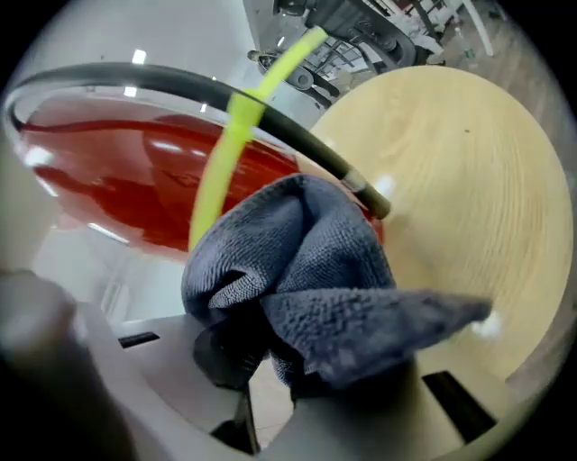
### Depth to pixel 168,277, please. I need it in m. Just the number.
3.049

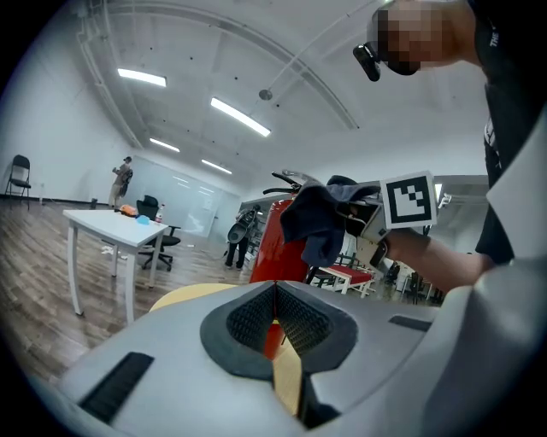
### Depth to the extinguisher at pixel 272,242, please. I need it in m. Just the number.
0.273

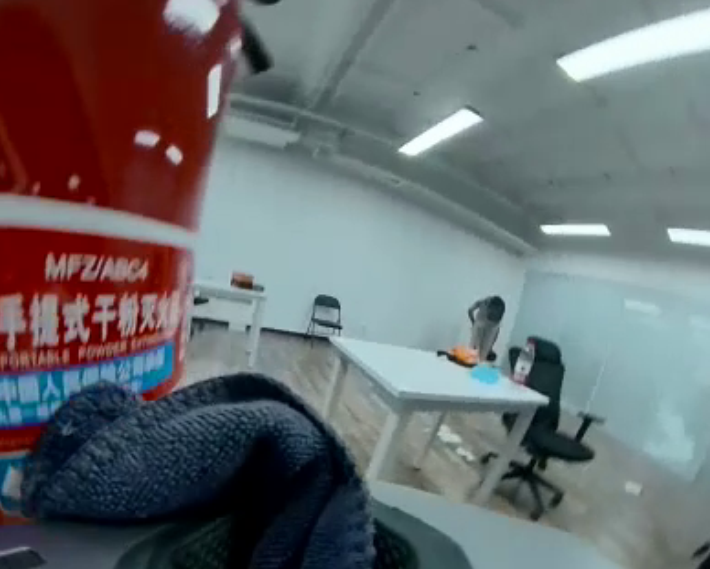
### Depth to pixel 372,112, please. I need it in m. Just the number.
4.154

